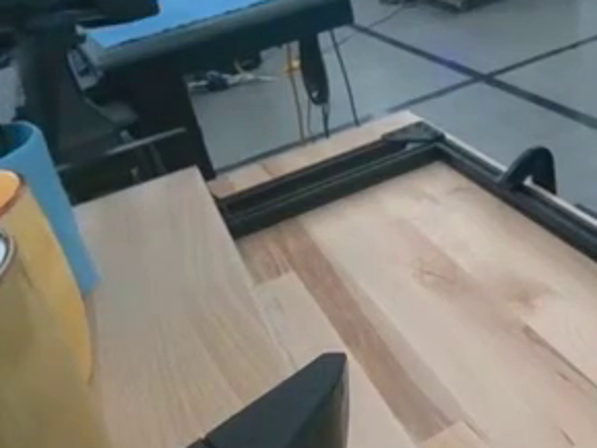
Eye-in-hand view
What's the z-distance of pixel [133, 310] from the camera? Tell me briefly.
It's about 408 millimetres away.

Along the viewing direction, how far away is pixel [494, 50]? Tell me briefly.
3700 millimetres, roughly.

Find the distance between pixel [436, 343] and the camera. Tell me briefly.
Roughly 525 millimetres from the viewpoint.

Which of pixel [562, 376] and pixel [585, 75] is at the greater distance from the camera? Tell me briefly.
The farther one is pixel [585, 75].

